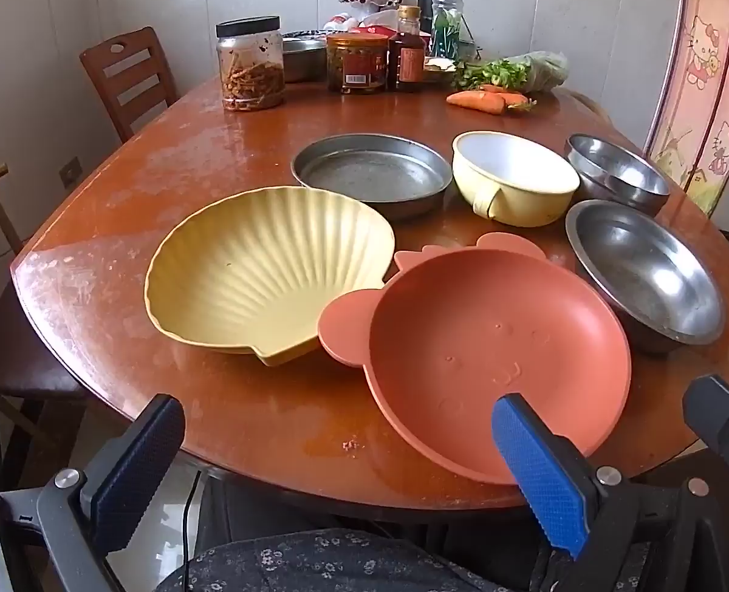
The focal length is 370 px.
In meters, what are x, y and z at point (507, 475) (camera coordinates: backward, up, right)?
(-0.127, -0.070, 0.057)

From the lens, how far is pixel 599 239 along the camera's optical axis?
0.254 meters

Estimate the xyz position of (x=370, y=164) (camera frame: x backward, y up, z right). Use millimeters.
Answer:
(-345, 127, 7)

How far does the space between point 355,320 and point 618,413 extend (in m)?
0.137

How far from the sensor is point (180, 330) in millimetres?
180

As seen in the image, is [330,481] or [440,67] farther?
[440,67]

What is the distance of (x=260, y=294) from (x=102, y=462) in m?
0.161

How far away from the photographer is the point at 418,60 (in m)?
0.508

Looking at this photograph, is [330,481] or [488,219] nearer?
[330,481]

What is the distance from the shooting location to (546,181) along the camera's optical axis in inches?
11.92

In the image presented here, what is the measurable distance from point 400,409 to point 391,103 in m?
0.485

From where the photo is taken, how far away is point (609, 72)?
3.626 ft

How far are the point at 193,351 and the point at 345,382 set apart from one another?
0.088 meters

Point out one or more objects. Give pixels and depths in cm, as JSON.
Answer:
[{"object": "terracotta bear-shaped plate", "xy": [491, 351], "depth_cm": 19.4}, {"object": "yellow shell dish", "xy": [266, 266], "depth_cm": 23.5}]

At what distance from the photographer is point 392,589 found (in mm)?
204

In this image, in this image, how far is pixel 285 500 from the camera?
0.498 feet

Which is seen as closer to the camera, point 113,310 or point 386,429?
point 386,429

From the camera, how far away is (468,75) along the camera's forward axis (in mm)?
554
